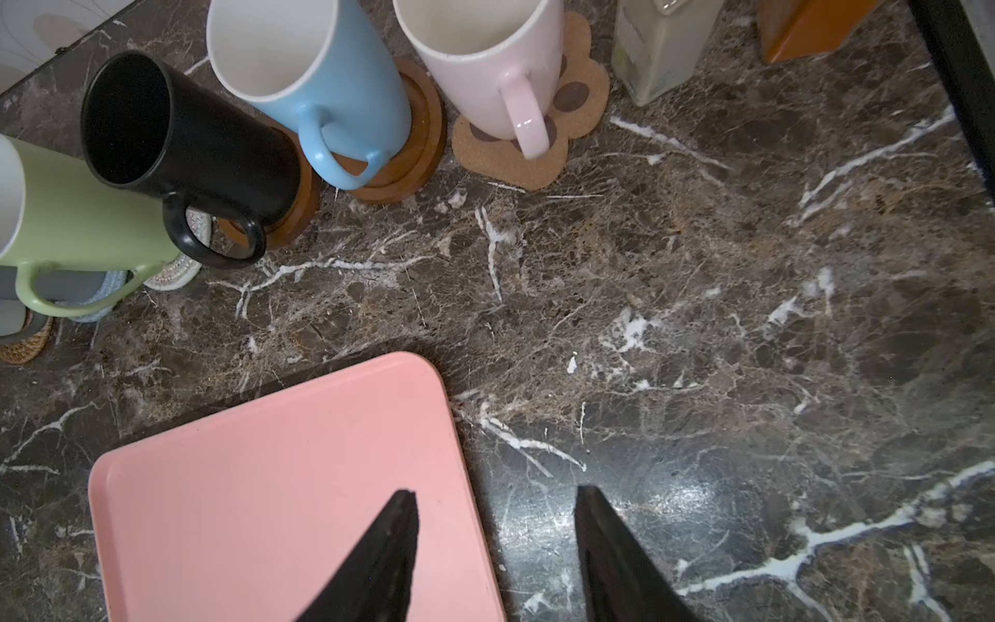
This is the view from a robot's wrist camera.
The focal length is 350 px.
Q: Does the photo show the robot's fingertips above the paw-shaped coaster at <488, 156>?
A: no
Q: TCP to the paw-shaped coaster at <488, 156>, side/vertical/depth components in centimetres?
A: 0.3 cm to the left, 6.5 cm up, 22.1 cm forward
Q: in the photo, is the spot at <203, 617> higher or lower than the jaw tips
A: lower
